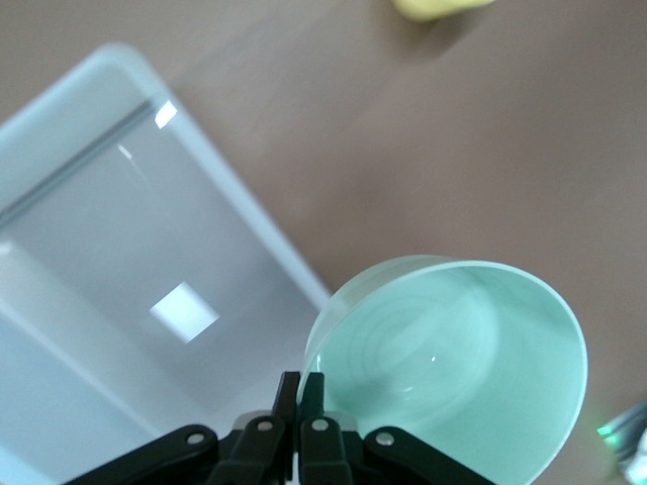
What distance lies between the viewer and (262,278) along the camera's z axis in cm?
34.7

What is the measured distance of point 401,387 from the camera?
0.698ft

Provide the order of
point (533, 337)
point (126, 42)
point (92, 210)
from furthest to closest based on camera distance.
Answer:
point (92, 210) → point (126, 42) → point (533, 337)

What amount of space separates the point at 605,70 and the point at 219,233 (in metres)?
0.367

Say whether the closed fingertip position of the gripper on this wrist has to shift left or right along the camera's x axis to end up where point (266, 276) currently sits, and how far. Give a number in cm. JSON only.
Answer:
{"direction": "left", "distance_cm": 4.3}

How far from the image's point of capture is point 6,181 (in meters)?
0.290

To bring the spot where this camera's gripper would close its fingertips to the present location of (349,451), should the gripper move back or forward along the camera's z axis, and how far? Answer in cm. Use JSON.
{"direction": "back", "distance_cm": 5.2}

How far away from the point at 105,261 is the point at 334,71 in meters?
0.241

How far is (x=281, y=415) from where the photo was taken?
12.6cm

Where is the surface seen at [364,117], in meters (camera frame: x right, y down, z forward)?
(0.031, -0.107, 0.324)

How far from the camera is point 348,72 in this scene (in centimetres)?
31.1

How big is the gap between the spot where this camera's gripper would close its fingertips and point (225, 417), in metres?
0.262

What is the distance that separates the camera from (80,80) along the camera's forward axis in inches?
11.08

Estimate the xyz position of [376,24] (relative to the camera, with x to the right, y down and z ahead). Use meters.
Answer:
(0.039, -0.173, 0.304)

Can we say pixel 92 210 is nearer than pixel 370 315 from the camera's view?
No

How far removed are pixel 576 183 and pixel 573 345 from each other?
26.6cm

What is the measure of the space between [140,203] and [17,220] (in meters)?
0.092

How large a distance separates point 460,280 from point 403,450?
4.51 inches

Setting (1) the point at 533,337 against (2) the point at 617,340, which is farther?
(2) the point at 617,340

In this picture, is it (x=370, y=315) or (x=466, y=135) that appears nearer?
(x=370, y=315)

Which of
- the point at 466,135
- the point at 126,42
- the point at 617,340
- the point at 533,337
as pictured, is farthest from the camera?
the point at 617,340

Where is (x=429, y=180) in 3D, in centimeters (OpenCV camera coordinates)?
(9.2, -6.0, 35.0)

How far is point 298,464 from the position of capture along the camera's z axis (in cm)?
9.6

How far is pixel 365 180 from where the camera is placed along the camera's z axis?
340mm

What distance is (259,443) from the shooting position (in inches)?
4.27

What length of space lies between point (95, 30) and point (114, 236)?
151 mm

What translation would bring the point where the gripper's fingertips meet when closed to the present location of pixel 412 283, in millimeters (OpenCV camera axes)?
(54, -44, 33)
